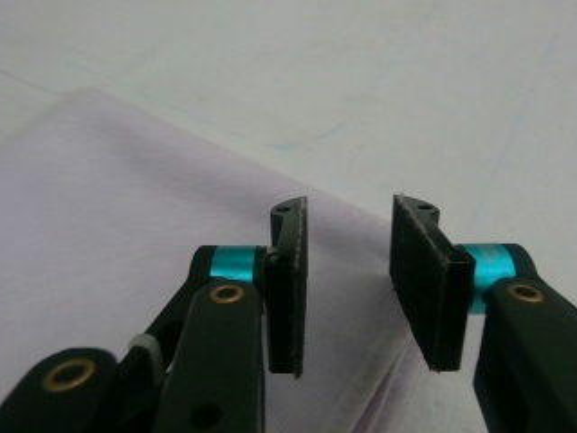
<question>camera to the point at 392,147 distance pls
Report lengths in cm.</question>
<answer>Around 17.8 centimeters.</answer>
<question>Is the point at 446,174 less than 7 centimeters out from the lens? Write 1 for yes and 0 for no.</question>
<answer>0</answer>
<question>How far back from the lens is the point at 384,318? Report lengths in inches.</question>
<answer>Around 4.5 inches.</answer>
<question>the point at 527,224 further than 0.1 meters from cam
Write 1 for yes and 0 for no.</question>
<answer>1</answer>
